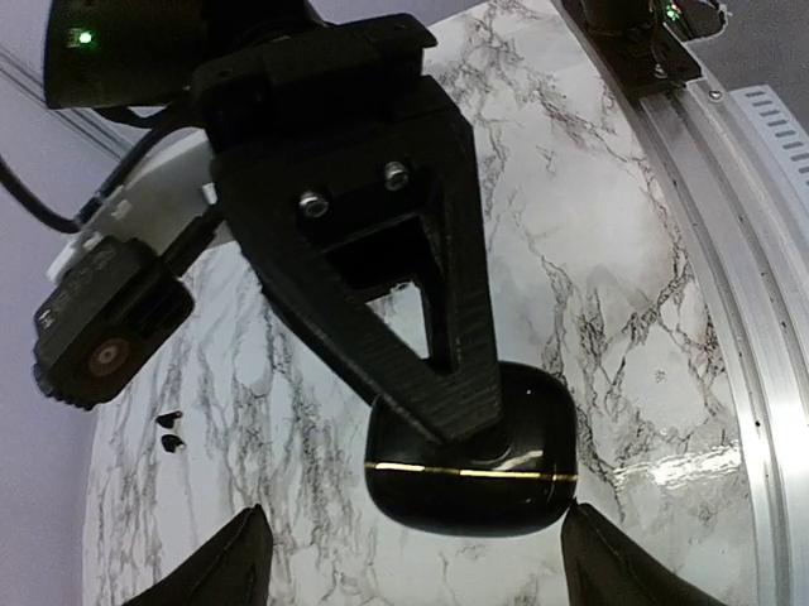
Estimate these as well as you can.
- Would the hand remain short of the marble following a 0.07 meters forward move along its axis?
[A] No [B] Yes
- [B] Yes
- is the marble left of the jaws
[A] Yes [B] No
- [B] No
